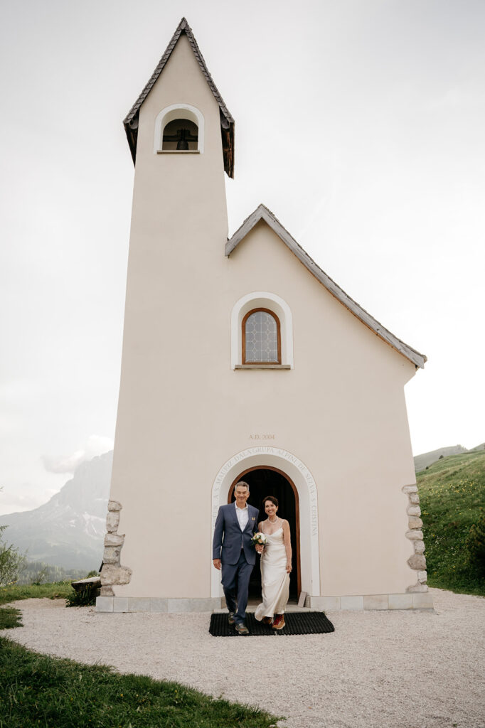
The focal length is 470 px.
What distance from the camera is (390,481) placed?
28.6 feet

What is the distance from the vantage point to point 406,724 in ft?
11.7

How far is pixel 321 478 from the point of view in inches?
340

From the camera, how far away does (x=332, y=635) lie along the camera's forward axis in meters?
6.38

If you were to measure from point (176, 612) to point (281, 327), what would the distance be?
557 cm

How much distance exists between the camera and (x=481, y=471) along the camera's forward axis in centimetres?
2098

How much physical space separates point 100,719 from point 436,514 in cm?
1563

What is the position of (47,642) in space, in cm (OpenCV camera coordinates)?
(-238, 340, 579)

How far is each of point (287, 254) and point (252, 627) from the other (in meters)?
6.90

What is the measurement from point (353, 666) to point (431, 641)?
1.59 m

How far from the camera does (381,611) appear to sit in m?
8.02

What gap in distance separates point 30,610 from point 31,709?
5.67m

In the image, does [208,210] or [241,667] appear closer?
[241,667]

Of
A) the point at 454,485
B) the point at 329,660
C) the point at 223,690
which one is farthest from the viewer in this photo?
the point at 454,485

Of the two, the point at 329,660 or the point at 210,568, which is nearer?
the point at 329,660

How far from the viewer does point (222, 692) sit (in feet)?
13.6

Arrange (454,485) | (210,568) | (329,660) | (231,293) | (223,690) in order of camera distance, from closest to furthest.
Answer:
(223,690) → (329,660) → (210,568) → (231,293) → (454,485)

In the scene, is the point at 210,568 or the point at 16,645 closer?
the point at 16,645

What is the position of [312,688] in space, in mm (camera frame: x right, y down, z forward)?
(629, 2916, 4258)

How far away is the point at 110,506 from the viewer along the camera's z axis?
846 cm

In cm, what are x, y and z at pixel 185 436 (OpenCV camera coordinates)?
(-106, 134, 881)

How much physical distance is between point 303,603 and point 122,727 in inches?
218

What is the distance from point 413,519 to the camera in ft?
28.0
